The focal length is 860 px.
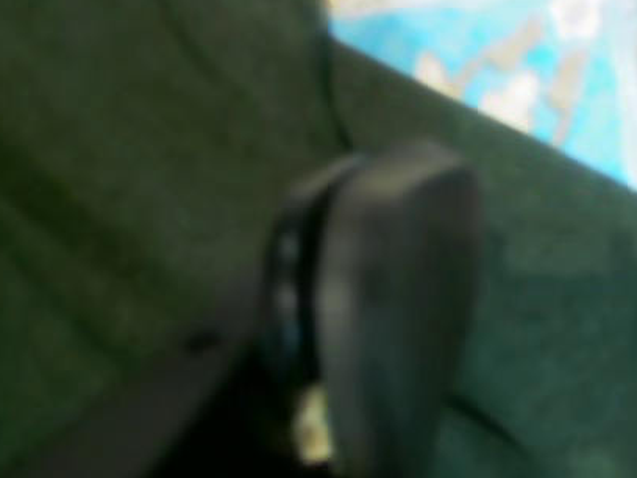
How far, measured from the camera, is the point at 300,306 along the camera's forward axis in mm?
88

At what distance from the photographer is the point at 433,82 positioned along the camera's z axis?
0.638 feet

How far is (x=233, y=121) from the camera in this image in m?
0.198

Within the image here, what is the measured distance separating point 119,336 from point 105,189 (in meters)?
0.033

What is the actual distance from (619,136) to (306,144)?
0.230 ft

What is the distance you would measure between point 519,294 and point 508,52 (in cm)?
5.5

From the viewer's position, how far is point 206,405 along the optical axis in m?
0.080

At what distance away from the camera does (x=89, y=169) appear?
0.663 feet

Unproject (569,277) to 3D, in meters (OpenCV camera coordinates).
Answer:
(0.057, 0.009, 0.189)

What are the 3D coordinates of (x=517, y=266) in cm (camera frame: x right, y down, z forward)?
(4.5, 0.6, 19.0)

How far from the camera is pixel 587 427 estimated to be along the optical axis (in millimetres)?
192

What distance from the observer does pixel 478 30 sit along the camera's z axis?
0.626 ft

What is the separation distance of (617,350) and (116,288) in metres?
0.109

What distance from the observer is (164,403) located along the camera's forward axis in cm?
8.1

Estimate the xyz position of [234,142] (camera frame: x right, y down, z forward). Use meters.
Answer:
(-0.016, -0.021, 0.196)

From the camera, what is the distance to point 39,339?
19.6 cm

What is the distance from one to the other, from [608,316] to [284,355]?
0.122 meters
